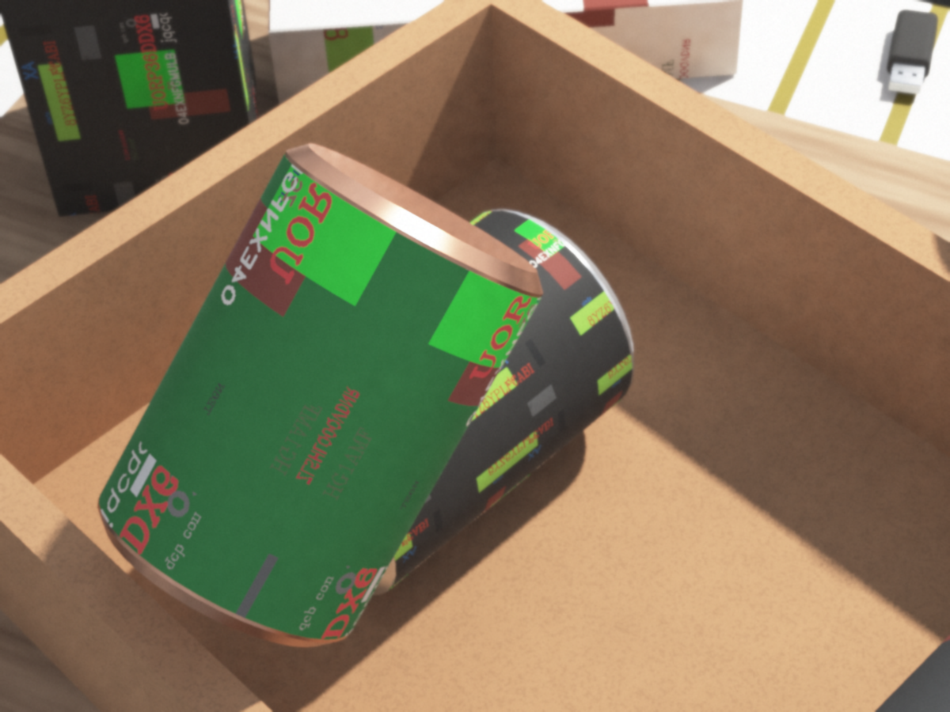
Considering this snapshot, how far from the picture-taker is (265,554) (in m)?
0.45

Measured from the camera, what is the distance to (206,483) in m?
0.45

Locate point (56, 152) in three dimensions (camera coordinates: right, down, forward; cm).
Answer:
(-14.9, -7.3, 66.3)

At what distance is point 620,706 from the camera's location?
54.0 centimetres

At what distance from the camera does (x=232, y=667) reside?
21.79 inches

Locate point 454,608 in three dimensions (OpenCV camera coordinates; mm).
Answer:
(-6, 77, 564)

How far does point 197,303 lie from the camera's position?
0.61 metres

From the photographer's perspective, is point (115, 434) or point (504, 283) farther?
point (115, 434)

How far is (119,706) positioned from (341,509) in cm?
12.0

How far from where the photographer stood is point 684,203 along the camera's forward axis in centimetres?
62.4

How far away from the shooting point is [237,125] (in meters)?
0.66

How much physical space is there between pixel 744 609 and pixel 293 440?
18.1 cm

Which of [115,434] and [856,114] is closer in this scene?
[115,434]

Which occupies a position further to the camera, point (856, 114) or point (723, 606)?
point (856, 114)

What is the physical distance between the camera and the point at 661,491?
0.59 metres

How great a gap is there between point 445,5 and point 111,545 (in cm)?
21.6

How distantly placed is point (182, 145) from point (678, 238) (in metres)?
0.18
